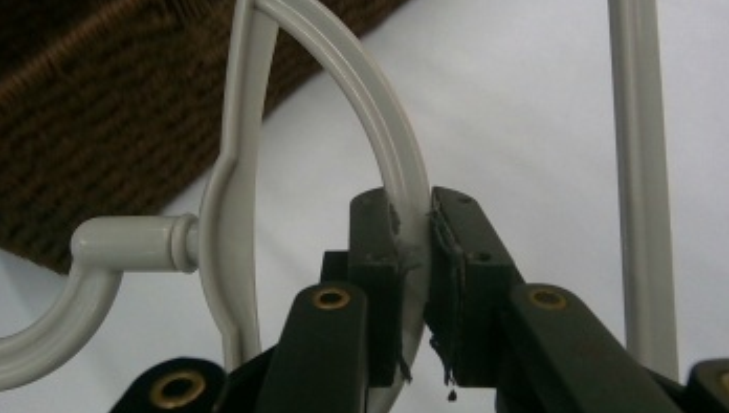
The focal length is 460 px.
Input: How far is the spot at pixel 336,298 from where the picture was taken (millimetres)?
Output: 73
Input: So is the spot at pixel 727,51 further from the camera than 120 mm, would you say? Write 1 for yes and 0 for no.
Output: 1
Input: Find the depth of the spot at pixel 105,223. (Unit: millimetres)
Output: 100
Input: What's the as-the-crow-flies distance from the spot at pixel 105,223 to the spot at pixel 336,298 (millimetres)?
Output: 60
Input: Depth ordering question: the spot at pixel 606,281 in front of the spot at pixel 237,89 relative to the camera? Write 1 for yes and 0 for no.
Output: 0
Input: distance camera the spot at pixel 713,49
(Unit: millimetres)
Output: 264
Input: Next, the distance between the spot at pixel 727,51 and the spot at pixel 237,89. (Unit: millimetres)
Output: 299
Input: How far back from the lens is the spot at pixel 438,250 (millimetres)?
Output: 90
